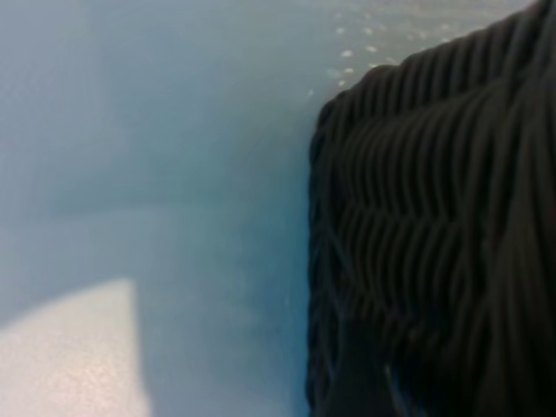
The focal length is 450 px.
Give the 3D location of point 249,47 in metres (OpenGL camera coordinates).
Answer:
(-0.012, 0.054, -0.161)

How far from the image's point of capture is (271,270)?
0.176 metres

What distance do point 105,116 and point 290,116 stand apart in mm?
67

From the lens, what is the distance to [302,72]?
6.85 inches

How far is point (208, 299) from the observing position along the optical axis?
0.163m

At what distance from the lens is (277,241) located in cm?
17.6

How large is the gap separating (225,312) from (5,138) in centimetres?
9.1

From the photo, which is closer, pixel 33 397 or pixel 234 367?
pixel 33 397

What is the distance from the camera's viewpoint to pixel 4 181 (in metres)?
0.126

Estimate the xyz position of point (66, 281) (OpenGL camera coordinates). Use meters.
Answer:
(-0.066, -0.026, -0.137)

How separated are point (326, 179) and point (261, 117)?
0.109 feet

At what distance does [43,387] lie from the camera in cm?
13.7

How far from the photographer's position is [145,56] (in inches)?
5.61

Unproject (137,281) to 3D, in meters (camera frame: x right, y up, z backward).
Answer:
(-0.048, -0.028, -0.149)

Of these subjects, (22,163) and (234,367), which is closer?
(22,163)

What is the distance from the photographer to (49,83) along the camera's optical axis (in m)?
0.129

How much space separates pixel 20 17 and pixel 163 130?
4.9 centimetres

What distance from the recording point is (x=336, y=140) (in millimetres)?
160

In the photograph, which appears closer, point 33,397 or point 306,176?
point 33,397

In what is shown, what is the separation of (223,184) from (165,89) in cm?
3.8

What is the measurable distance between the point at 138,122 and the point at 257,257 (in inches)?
2.59
